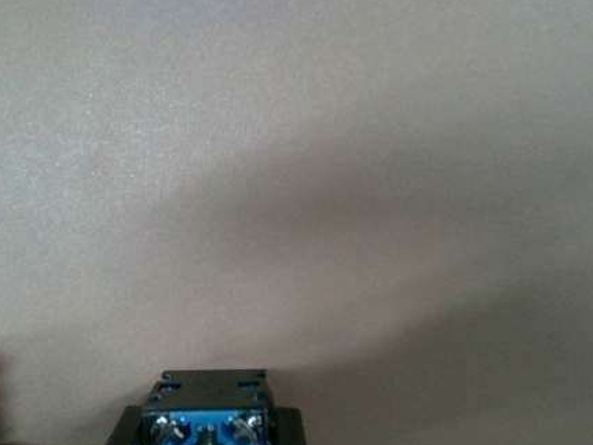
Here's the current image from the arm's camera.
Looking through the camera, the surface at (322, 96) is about 15 cm away.
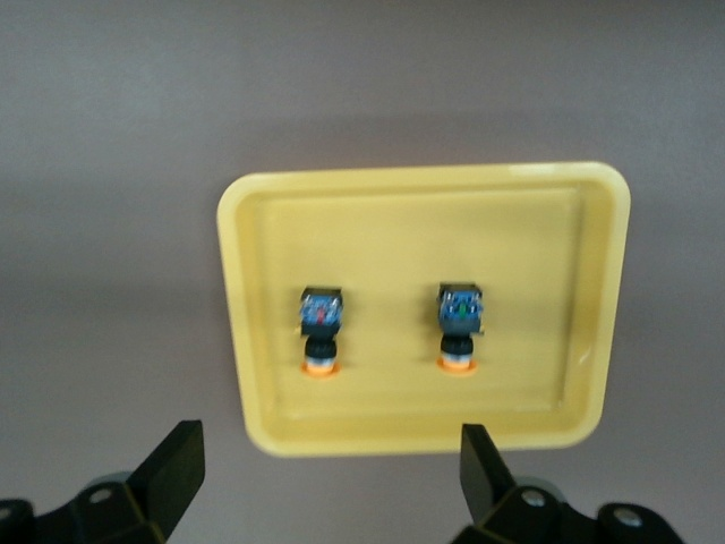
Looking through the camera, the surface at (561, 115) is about 36 cm away.
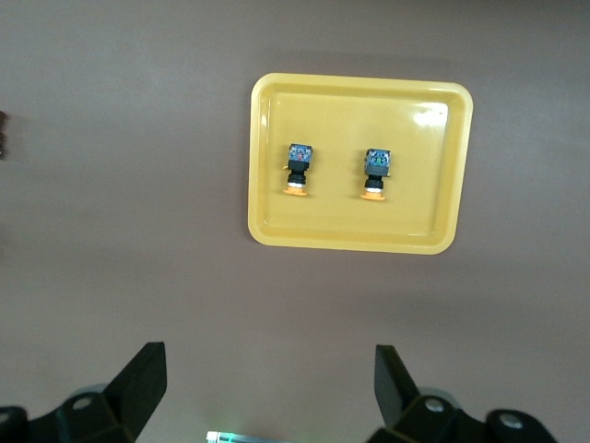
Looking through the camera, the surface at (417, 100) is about 55 cm away.
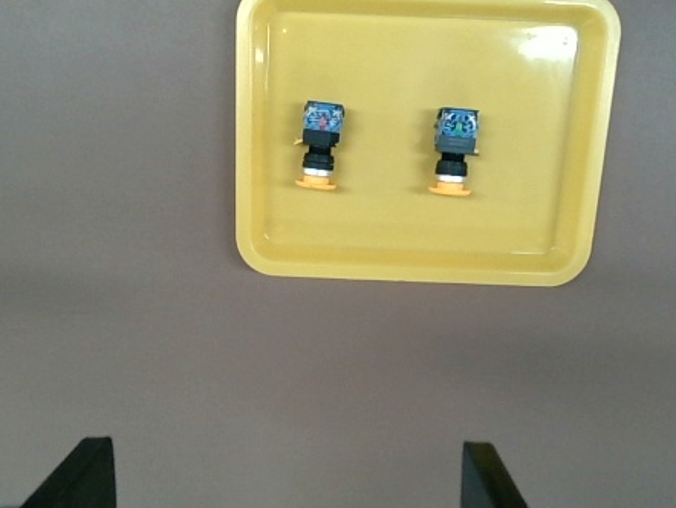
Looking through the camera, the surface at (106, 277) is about 59 cm away.
